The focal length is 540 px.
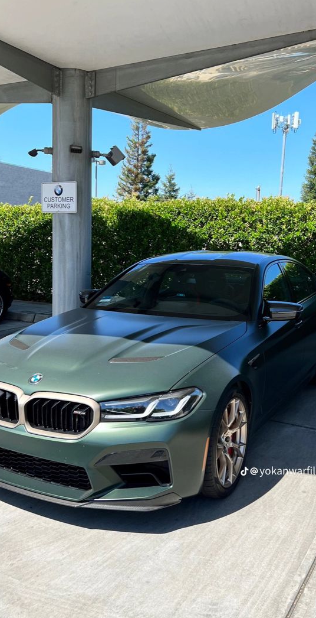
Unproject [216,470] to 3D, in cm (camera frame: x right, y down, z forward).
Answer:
(33, 90, 301)

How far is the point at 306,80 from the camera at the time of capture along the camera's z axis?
26.7ft

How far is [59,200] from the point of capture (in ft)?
24.0

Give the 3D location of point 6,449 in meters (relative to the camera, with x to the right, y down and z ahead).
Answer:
(-0.84, 0.77, 2.97)

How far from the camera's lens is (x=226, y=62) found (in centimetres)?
632

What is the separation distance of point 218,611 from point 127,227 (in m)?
8.42

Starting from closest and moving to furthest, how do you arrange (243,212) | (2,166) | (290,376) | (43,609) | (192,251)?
(43,609)
(290,376)
(192,251)
(243,212)
(2,166)

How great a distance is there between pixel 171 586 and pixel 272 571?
1.63ft

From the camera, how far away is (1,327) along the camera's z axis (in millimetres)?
8983

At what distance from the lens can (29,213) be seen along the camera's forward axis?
11.3m

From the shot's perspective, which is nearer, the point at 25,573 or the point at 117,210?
the point at 25,573

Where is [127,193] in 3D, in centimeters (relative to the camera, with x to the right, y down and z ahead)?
(-449, -1703, 7886)

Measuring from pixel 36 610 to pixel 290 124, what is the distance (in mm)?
67466

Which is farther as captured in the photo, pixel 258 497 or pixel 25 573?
pixel 258 497

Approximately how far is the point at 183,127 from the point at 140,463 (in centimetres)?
831

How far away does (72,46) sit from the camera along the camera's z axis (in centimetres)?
624

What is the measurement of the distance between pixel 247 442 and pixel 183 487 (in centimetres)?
77

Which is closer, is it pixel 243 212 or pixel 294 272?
pixel 294 272

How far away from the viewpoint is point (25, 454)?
2878 mm

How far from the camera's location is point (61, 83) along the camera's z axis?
23.3ft

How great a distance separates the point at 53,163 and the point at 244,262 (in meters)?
4.03

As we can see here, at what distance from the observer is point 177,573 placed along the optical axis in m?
2.55

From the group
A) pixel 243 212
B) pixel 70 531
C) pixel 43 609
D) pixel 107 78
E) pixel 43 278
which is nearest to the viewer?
pixel 43 609
